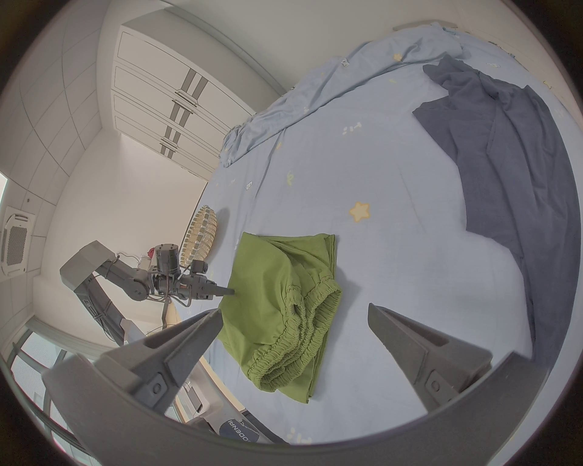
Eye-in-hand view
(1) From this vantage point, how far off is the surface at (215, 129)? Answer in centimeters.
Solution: 126.7 centimeters.
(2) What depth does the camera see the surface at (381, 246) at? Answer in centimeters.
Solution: 20.0 centimeters.
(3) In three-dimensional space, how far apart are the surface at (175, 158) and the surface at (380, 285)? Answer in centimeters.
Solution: 259.3 centimeters.
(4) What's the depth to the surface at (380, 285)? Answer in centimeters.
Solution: 18.1 centimeters.
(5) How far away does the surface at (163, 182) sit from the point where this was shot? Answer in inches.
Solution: 106.3 inches.
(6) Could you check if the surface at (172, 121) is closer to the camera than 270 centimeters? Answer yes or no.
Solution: Yes.
